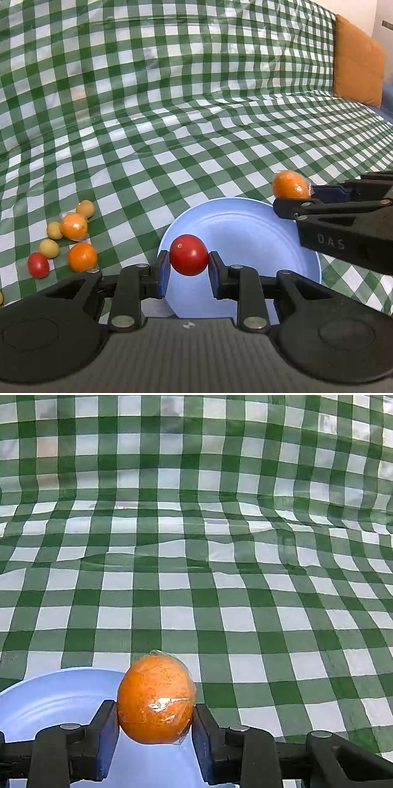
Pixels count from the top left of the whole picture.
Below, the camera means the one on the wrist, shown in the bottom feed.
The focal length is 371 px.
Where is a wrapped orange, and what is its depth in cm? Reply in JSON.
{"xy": [155, 706], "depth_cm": 13.6}
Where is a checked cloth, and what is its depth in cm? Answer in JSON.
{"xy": [258, 570], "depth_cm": 42.5}
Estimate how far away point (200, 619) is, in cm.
36.5
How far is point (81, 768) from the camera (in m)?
0.09
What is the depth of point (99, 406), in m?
0.46
